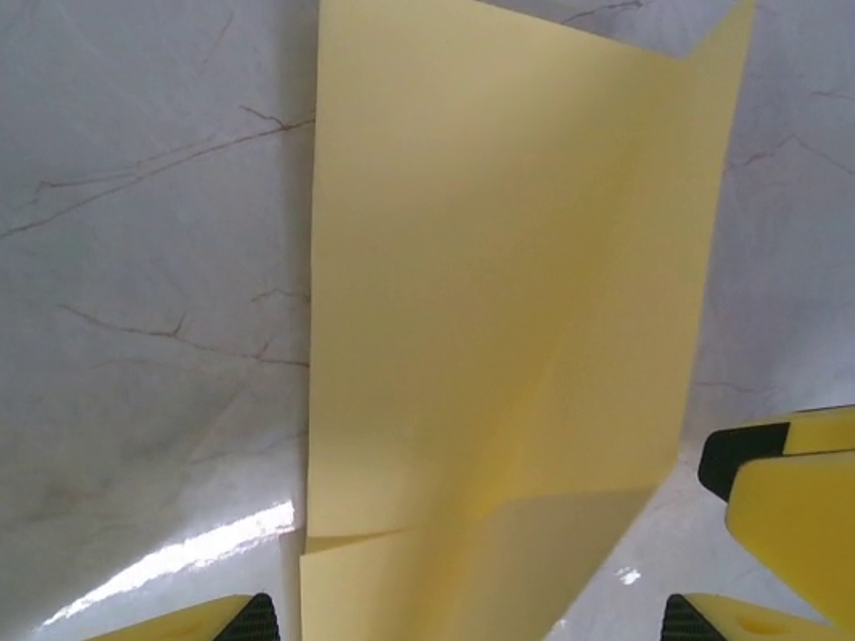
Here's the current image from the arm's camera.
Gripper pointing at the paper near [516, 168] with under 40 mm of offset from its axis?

Nope

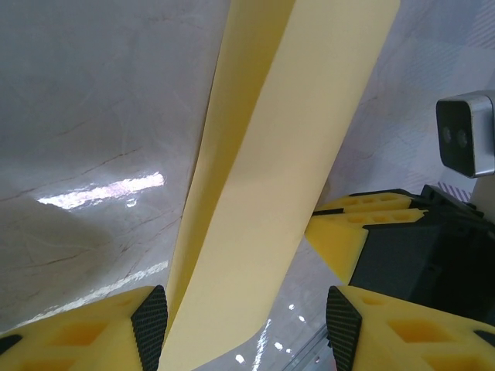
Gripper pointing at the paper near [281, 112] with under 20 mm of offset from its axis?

Nope

